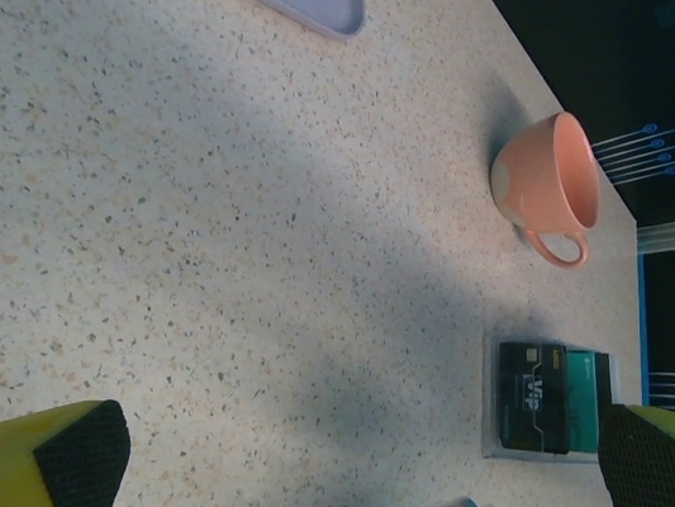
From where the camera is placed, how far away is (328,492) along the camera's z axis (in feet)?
0.965

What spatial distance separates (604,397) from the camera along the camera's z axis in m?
0.439

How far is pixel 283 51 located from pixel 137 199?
0.148m

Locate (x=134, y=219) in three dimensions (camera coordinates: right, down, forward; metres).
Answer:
(-0.097, -0.016, 0.238)

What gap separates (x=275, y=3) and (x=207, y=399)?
0.241m

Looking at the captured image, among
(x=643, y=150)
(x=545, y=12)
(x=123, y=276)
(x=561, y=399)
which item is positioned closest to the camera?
(x=123, y=276)

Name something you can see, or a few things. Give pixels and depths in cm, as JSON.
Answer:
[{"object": "teal card", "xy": [584, 387], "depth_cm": 43.6}, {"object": "dark card", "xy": [531, 393], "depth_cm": 42.8}]

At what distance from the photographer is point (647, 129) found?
700 millimetres

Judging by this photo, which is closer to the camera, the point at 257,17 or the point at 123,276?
the point at 123,276

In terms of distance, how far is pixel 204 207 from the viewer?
0.870ft

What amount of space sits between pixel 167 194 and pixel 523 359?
1.121 ft

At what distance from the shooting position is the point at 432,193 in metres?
0.421

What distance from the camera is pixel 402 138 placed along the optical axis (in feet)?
1.317

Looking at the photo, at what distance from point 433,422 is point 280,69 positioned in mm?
277

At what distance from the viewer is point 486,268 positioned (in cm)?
46.7

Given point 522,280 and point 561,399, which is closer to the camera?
point 561,399

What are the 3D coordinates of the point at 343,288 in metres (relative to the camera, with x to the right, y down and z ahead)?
(0.004, 0.023, 0.329)

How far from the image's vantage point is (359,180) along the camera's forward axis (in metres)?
0.356
